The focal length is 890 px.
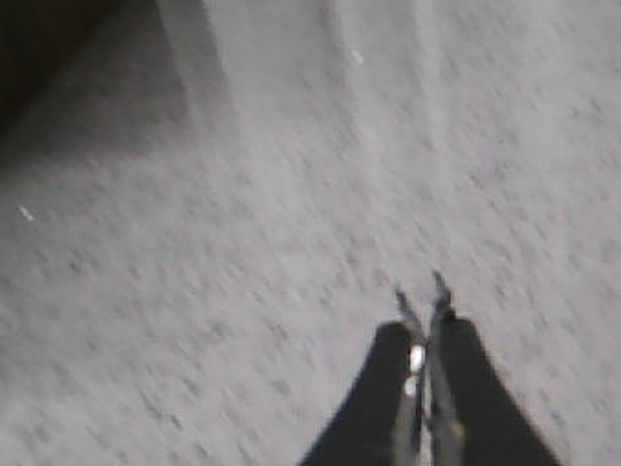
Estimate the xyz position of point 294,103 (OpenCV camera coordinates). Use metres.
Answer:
(-0.006, -0.049, 0.341)

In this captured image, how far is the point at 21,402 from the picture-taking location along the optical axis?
234 millimetres

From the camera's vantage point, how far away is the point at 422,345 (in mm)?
106

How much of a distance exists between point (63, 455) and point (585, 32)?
249mm

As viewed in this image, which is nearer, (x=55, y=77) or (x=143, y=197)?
(x=143, y=197)

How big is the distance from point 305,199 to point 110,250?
0.06m

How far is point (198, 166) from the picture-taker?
31.5cm

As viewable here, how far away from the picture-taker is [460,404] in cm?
9.1

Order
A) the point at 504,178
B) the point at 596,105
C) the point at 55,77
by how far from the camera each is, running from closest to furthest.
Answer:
the point at 504,178
the point at 596,105
the point at 55,77

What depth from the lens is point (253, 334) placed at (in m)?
0.24

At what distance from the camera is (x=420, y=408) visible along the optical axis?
0.306 feet

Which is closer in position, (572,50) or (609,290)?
(609,290)

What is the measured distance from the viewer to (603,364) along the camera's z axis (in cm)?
20.3

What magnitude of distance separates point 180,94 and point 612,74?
0.17m

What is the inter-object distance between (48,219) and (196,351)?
9.3 cm

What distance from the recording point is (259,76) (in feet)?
1.21

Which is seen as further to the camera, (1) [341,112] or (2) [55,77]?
(2) [55,77]

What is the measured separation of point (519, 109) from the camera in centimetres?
30.7

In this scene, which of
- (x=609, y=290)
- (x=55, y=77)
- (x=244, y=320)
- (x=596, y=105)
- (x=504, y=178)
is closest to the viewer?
(x=609, y=290)

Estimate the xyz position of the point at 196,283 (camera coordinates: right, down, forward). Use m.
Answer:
(-0.031, 0.014, 0.260)

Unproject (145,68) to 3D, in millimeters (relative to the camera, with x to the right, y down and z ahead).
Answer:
(-71, -71, 397)

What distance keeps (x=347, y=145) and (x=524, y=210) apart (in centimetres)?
7.4

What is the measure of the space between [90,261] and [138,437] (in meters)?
0.08
